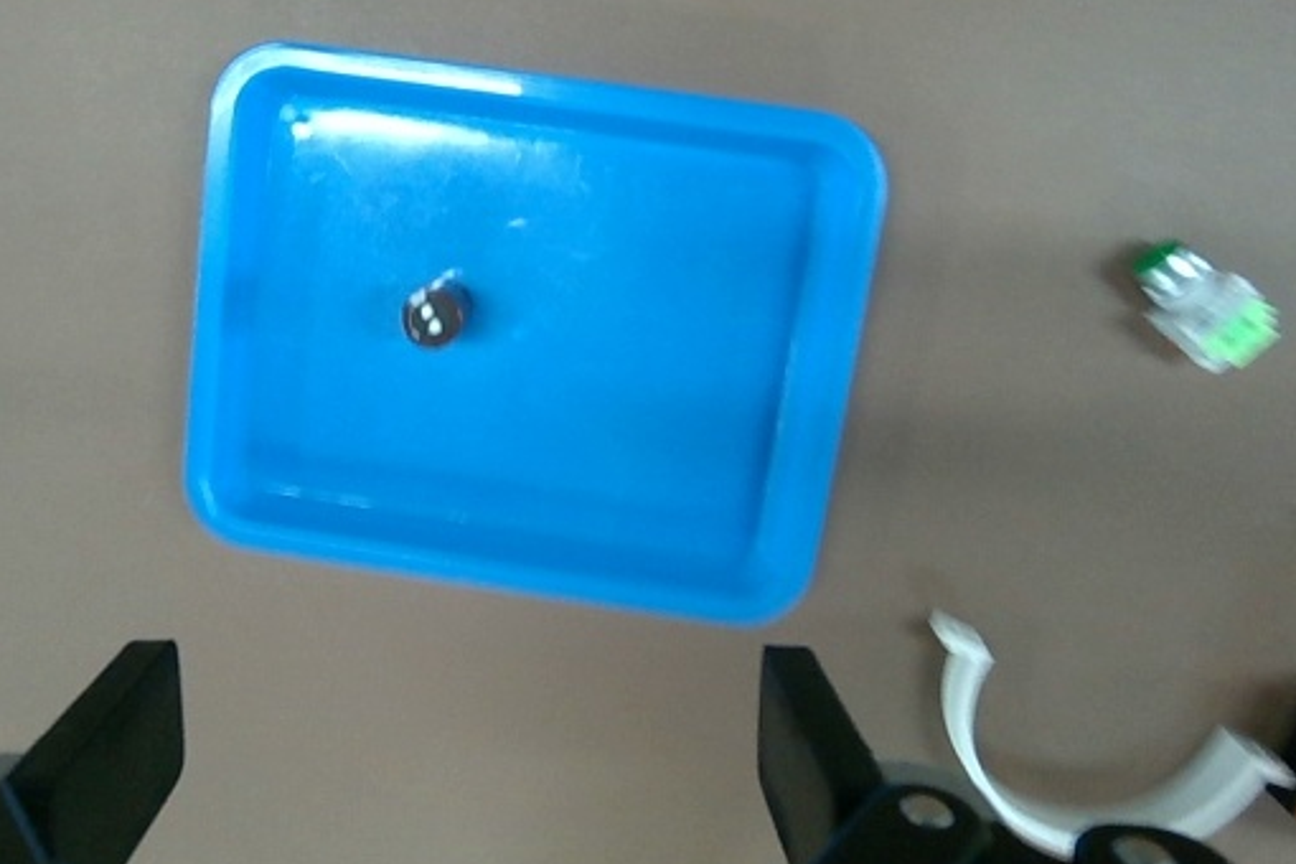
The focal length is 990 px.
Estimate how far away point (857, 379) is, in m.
0.520
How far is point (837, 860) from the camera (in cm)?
9.6
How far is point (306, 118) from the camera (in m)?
0.513
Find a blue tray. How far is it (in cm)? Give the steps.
Location: (621, 438)
Endpoints: (200, 281), (846, 378)
Size in the image = √((846 - 200)² + (378 - 281)²) = 653 px
Actual size ≈ 33.3 cm
Depth = focal length × actual size / size in the image = 990 × 33.3 / 653 = 50.5 cm
